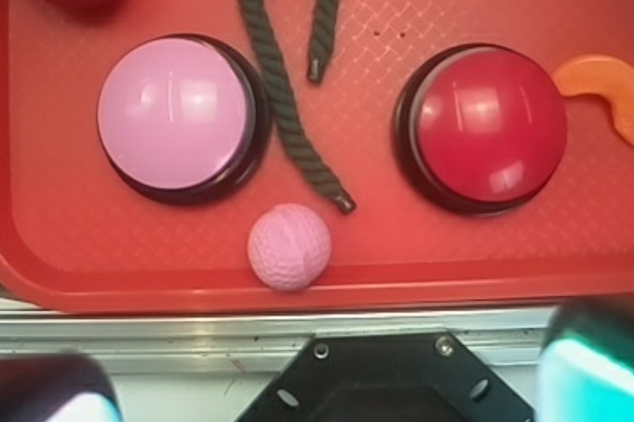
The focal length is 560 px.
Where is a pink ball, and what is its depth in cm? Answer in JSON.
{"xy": [290, 244], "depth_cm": 25.5}
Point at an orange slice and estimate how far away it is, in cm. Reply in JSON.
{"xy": [614, 93], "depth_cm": 28.2}
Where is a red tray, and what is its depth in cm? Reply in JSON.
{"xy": [365, 258], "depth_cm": 28.5}
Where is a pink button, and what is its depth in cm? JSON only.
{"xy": [175, 115], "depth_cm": 25.7}
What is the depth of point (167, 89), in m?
0.26
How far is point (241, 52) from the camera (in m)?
0.29
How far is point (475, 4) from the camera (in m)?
0.29
